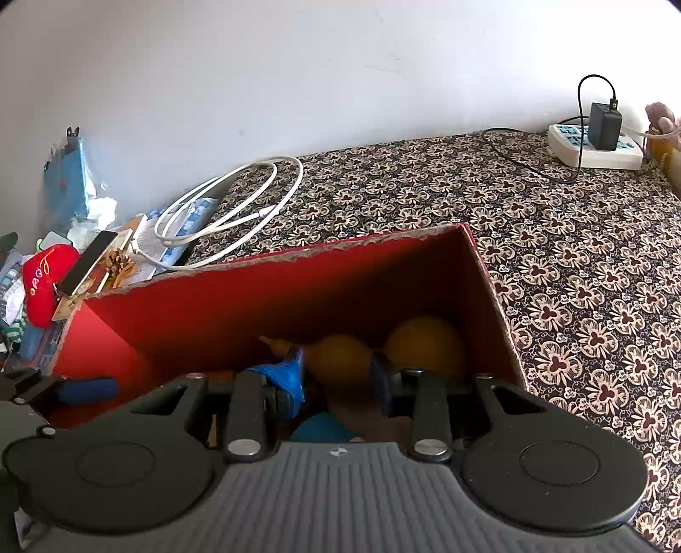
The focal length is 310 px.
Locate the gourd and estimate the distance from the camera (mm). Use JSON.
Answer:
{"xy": [421, 345], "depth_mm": 175}

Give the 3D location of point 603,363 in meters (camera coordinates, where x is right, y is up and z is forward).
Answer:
(0.213, -0.069, 0.183)

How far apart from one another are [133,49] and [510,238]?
0.69 metres

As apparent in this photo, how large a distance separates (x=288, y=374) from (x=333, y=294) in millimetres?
89

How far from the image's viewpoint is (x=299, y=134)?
20.16 inches

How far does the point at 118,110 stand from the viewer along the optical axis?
459 mm

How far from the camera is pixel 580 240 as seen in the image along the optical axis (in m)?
0.27

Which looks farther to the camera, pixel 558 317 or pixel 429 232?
pixel 558 317

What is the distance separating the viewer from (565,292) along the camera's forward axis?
9.34 inches

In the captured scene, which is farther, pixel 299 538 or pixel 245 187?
pixel 245 187

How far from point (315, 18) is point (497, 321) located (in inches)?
19.83

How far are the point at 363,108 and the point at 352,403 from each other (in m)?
0.47

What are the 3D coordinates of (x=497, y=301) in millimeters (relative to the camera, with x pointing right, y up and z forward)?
(61, -9, 114)

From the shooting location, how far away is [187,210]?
51.9 cm

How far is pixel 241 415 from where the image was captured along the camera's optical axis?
0.07 metres

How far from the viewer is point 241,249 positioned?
38.3 cm

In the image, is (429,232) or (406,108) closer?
(429,232)

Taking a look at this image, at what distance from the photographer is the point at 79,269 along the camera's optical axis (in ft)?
1.44
